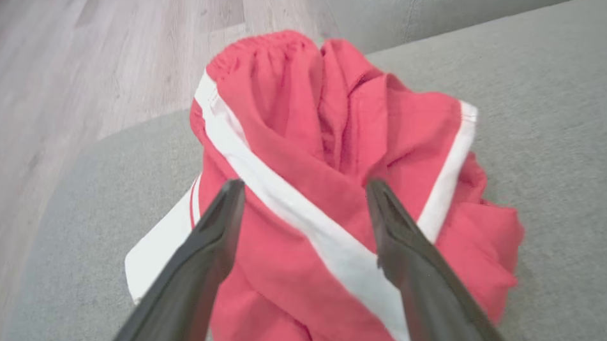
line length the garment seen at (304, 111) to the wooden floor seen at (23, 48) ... 165 cm
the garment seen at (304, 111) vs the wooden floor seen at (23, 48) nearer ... the garment
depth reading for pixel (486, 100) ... 25 cm
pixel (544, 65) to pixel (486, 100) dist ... 7 cm
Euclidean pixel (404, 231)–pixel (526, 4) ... 52 cm
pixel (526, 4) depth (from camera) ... 43 cm
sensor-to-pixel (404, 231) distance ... 9 cm
